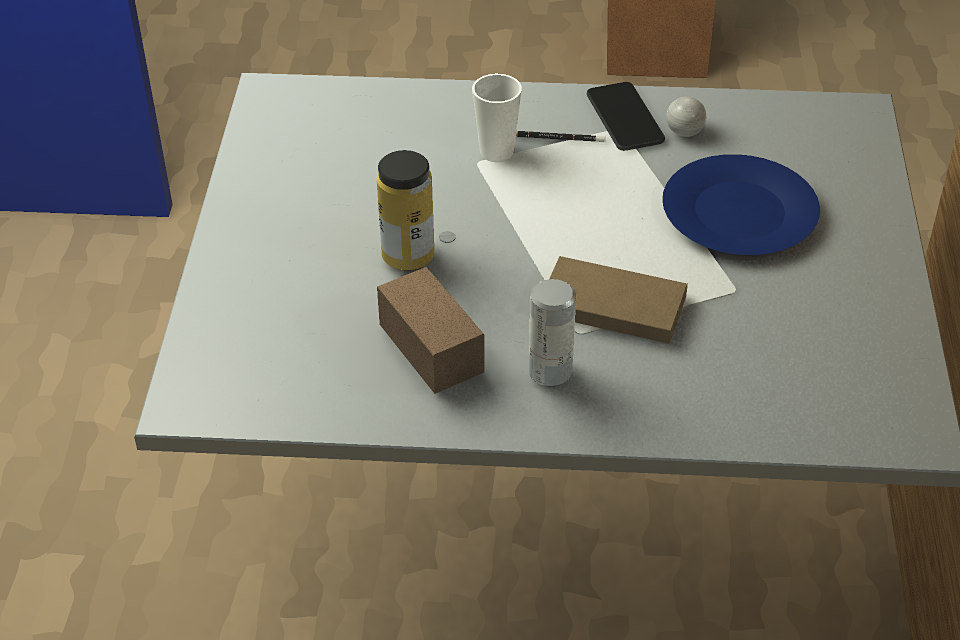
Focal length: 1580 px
**Compute the depth of the box at (431, 329) in camera coordinates. Reply in plain English.**
About 1.88 meters.

**Compute the depth of the cup at (496, 115) in camera coordinates. Reply in plain English.**
About 2.14 meters.

**Compute the depth of the plate at (741, 204) in camera coordinates. Reply in plain English.**
About 2.13 meters.

